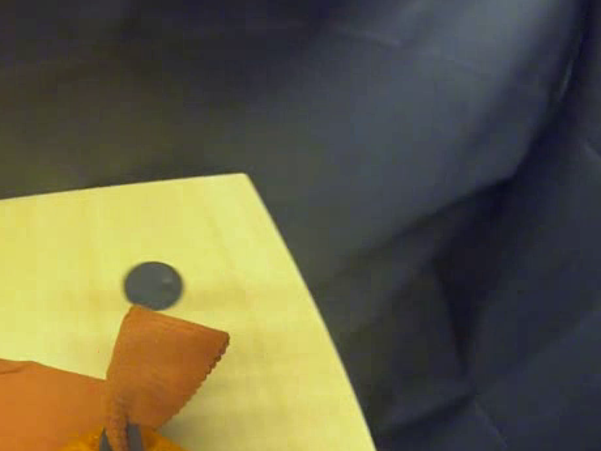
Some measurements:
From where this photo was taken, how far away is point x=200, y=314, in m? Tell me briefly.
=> The depth of point x=200, y=314 is 0.345 m.
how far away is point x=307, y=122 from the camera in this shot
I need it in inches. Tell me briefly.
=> Point x=307, y=122 lies at roughly 16.9 in from the camera.
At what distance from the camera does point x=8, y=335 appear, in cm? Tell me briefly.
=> Measured from the camera, point x=8, y=335 is 26.8 cm away.
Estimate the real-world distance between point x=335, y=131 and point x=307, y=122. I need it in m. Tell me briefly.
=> Straight-line distance, point x=335, y=131 to point x=307, y=122: 0.036 m.
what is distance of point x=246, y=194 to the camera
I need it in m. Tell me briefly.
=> In this image, the depth of point x=246, y=194 is roughly 0.476 m.
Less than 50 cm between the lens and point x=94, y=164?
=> Yes
